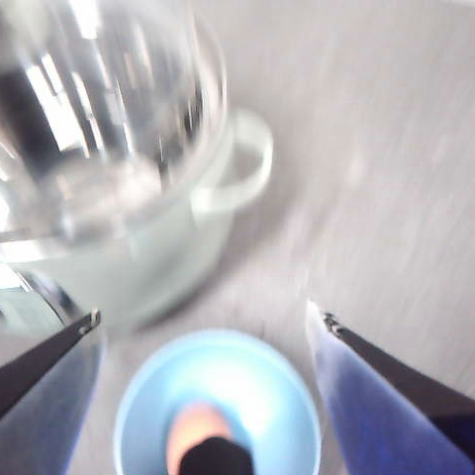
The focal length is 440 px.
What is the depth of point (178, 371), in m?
0.299
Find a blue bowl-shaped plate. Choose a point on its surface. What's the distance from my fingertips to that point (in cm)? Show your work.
Where the fingertips would meet: pixel (208, 322), depth ≈ 13.4 cm
Blue bowl-shaped plate: pixel (231, 370), depth ≈ 30.8 cm
Forward = object depth - fingertip depth = 30.8 - 13.4 = 17.4 cm
Right of the fingertips ≈ 1.5 cm
Down from the fingertips ≈ 6.7 cm
Straight-line distance = sqrt(forward^2 + right^2 + down^2) = sqrt(17.4^2 + 1.5^2 + 6.7^2) = 18.7 cm
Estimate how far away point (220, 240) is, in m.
0.342
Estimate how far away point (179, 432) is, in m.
0.293
